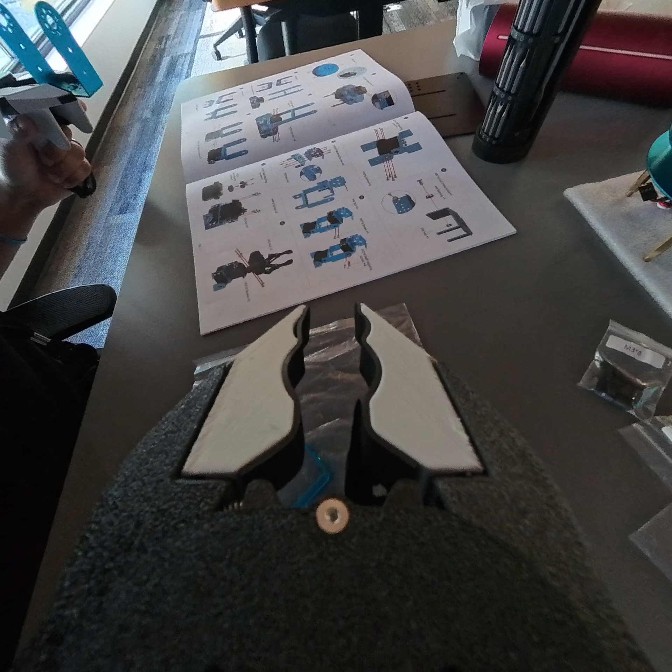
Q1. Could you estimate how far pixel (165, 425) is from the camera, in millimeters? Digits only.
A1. 73

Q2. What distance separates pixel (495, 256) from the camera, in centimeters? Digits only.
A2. 23.8

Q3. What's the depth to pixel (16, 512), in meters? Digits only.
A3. 0.202

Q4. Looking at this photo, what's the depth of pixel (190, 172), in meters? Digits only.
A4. 0.340

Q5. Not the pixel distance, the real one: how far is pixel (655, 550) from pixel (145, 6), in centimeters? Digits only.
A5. 475.6

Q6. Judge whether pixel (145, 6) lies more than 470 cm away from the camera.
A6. No.

